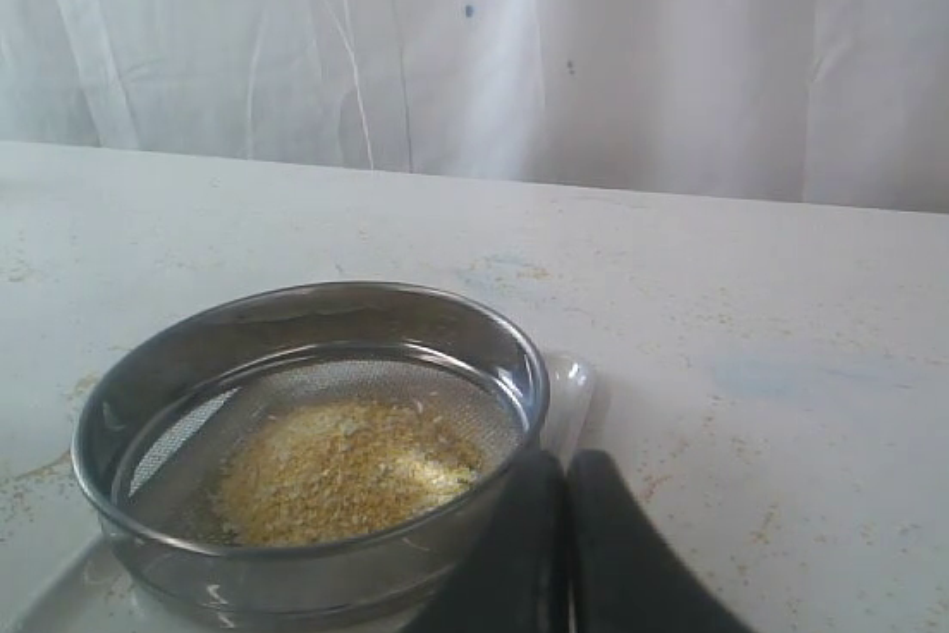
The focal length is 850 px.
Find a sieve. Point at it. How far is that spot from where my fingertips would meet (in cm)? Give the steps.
Where the fingertips would meet: pixel (559, 530), depth ≈ 12.0 cm
Sieve: pixel (162, 425), depth ≈ 42.7 cm
Forward = object depth - fingertip depth = 42.7 - 12.0 = 30.7 cm
Right of the fingertips ≈ -19.5 cm
Down from the fingertips ≈ 3.3 cm
Distance = √(forward² + right² + down²) = √(30.7² + (-19.5)² + 3.3²) = 36.5 cm
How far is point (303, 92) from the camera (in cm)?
89.6
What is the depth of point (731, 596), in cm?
34.7
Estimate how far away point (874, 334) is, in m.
0.526
